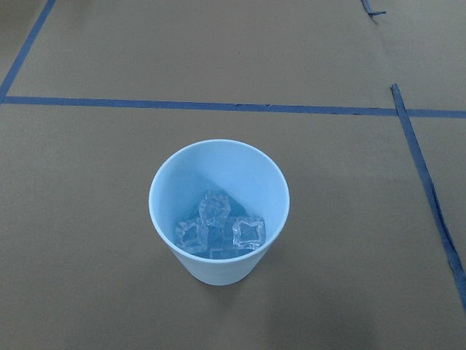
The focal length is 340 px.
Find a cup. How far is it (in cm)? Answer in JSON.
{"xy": [230, 167], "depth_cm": 22.3}
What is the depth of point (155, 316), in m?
0.230
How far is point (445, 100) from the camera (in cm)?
35.0
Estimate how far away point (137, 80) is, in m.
0.353
